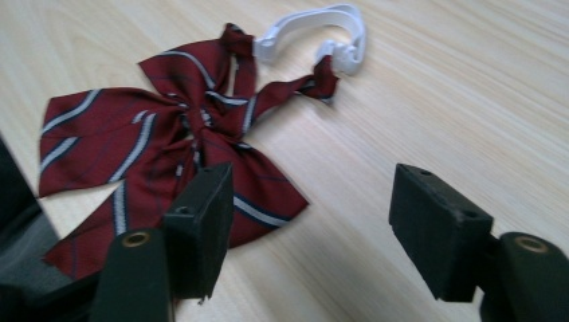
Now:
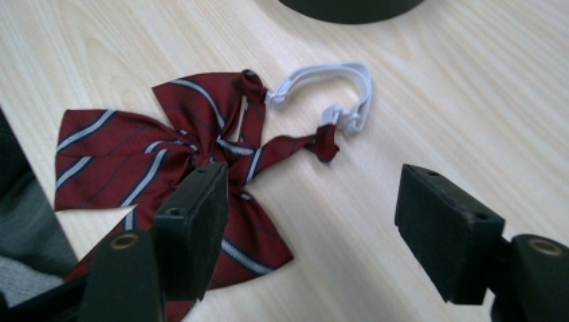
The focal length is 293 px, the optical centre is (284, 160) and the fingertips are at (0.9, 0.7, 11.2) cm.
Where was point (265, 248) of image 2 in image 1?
[274, 199]
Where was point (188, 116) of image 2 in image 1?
[176, 80]
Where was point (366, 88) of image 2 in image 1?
[357, 26]
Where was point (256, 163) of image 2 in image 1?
[252, 111]
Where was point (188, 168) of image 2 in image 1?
[180, 128]
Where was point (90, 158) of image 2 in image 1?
[76, 139]
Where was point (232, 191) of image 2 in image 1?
[229, 141]
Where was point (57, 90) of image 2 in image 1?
[43, 86]
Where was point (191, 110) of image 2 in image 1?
[179, 73]
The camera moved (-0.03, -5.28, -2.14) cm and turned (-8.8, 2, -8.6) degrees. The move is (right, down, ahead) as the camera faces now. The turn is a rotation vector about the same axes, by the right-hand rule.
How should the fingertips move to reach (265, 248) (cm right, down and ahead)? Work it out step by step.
Same point in image 1: (274, 199)
Lens distortion: small
Without the rotation = (274, 199) rotated by (8.8, -2, 8.6) degrees = (262, 151)
Disparity in y = 151 − 248 = -97 px
Pixels from centre = 151 − 160 = -9 px
Depth = (focal length × move down − pixels from centre × move ahead) ÷ disparity = (293 × (-5.28) − (-9) × (-2.14)) ÷ (-97) = (-1547.04 − 19.26) ÷ (-97) = -1566.3 ÷ (-97) = 16.1 cm
Right of the camera = (x − centre x) × depth ÷ focal length = (265 − 284) × 16.1 ÷ 293 = -1.0 cm
Down from the camera = (y − centre y) × depth ÷ focal length = (248 − 160) × 16.1 ÷ 293 = 4.8 cm
From the fingertips = (right, down, depth) − fingertips = (-1.0, 4.8, 16.1) − (0.9, 0.7, 11.2) = (-1.9, 4.1, 4.9) cm
Between the fingers? no
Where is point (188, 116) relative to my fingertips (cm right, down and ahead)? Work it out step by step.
Same point in image 1: (176, 80)
Lens distortion: small
Without the rotation = (176, 80) rotated by (8.8, -2, 8.6) degrees = (175, 10)
Disparity in y = 10 − 116 = -106 px
Pixels from centre = 10 − 160 = -150 px
Depth = (focal length × move down − pixels from centre × move ahead) ÷ disparity = (293 × (-5.28) − (-150) × (-2.14)) ÷ (-106) = (-1547.04 − 321) ÷ (-106) = -1868.04 ÷ (-106) = 17.6 cm
Right of the camera = (x − centre x) × depth ÷ focal length = (188 − 284) × 17.6 ÷ 293 = -5.8 cm
Down from the camera = (y − centre y) × depth ÷ focal length = (116 − 160) × 17.6 ÷ 293 = -2.6 cm
From the fingertips = (right, down, depth) − fingertips = (-5.8, -2.6, 17.6) − (0.9, 0.7, 11.2) = (-6.7, -3.3, 6.4) cm
Between the fingers? no
